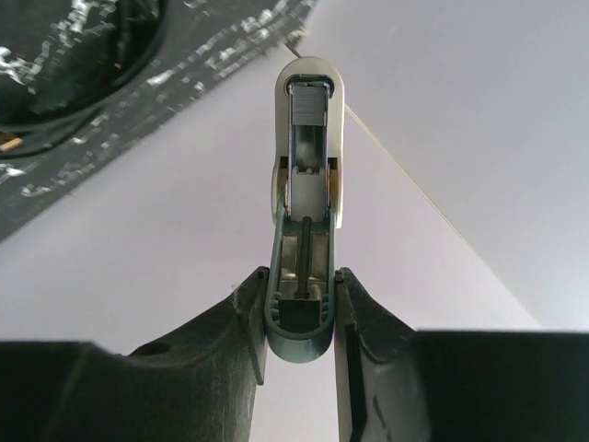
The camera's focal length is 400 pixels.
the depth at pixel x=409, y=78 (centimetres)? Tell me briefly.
The camera sees pixel x=409, y=78 at a depth of 58 cm.
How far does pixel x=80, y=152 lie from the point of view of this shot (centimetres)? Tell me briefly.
The depth of pixel x=80, y=152 is 37 cm.
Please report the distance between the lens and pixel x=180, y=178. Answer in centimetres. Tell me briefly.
The camera sees pixel x=180, y=178 at a depth of 55 cm.
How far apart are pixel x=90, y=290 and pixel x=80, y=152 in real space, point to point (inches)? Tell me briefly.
The distance separating pixel x=90, y=290 and pixel x=80, y=152 is roughly 7 in.
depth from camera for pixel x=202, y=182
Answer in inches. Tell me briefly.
Measured from the camera, pixel x=202, y=182 is 22 in away.
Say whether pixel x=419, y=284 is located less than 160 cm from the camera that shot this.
yes
